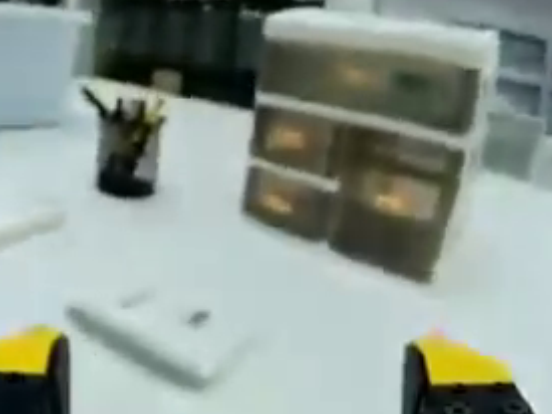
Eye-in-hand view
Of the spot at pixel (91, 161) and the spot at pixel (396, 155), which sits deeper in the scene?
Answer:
The spot at pixel (91, 161)
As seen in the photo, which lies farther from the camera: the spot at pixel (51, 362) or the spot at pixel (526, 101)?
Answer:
The spot at pixel (526, 101)
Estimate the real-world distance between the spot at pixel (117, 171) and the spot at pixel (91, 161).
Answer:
15.6 cm
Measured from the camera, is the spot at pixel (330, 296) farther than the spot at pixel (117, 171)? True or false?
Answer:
False
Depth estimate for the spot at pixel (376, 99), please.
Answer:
37.2 cm
